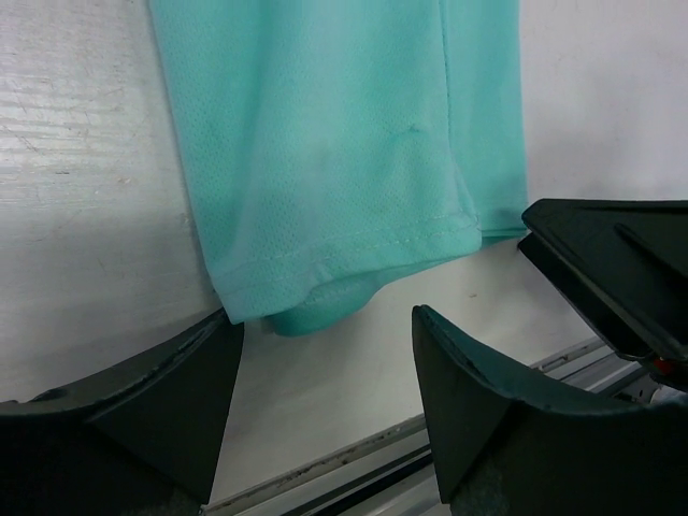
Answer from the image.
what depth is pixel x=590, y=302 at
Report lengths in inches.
The camera is 9.1in from pixel x=590, y=302.

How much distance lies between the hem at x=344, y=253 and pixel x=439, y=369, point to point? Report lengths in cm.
That's roughly 5.8cm.

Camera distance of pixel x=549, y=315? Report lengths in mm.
281mm.

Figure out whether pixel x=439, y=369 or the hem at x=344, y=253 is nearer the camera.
Pixel x=439, y=369 is nearer the lens.

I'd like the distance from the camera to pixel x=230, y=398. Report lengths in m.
That's 0.133m.

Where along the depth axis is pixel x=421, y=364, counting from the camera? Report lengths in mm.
I'd estimate 129mm.

